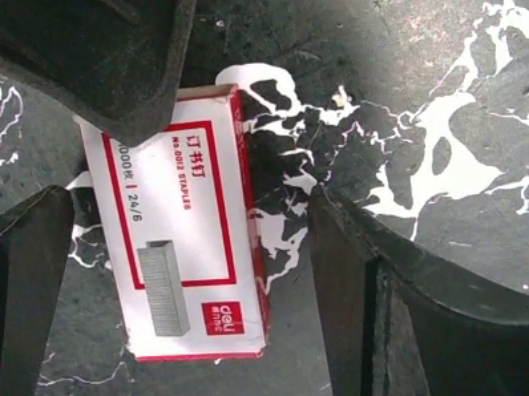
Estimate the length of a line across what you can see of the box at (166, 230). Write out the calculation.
True size: about 3.9 cm
Endpoints: (105, 239), (250, 219)
Size in pixels = sqrt((250 - 105)^2 + (239 - 219)^2) = 146 px
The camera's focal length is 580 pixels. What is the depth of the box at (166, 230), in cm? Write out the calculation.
Depth = focal length * true size / size in pixels = 580 * 3.9 / 146 = 15.5 cm
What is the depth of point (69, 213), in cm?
15.1
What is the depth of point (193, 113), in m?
0.138
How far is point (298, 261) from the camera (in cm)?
15.9
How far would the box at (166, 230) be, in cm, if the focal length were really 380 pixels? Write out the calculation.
Depth = focal length * true size / size in pixels = 380 * 3.9 / 146 = 10.2 cm
